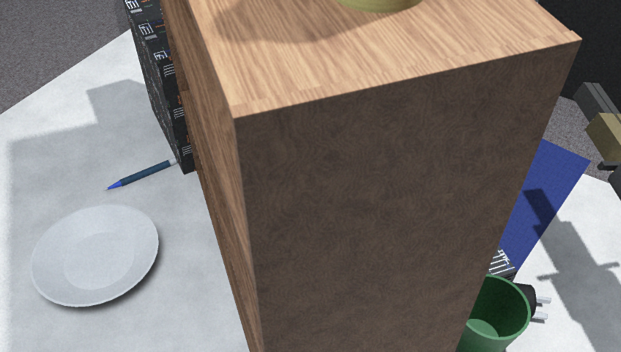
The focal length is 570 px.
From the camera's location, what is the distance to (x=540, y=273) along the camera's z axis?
0.71m

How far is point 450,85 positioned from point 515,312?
42.0cm

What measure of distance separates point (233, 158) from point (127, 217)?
376 millimetres

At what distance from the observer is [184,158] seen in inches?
31.64

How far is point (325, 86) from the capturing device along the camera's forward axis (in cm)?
25.8

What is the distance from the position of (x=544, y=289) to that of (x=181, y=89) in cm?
51.3

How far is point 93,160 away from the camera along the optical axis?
847 mm

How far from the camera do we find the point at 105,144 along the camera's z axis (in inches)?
34.26

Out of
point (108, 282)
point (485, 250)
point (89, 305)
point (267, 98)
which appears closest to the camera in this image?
point (267, 98)

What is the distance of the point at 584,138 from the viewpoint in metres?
2.10

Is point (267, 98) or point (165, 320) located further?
point (165, 320)

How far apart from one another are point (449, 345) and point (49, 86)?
789mm

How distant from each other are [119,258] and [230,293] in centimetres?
15.4

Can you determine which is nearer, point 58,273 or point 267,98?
point 267,98

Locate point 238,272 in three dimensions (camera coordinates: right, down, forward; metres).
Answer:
(-0.068, 0.090, 0.531)

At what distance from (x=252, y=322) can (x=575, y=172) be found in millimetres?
564

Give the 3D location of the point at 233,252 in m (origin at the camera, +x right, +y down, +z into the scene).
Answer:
(-0.075, 0.074, 0.546)

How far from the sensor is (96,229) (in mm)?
750

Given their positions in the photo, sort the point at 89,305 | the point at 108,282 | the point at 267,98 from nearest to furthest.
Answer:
the point at 267,98 → the point at 89,305 → the point at 108,282

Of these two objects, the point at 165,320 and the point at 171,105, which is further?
the point at 171,105

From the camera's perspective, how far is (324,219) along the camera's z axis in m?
0.32

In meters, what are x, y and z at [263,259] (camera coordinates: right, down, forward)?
(-0.027, 0.048, 0.325)

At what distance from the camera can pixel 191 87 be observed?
0.49m
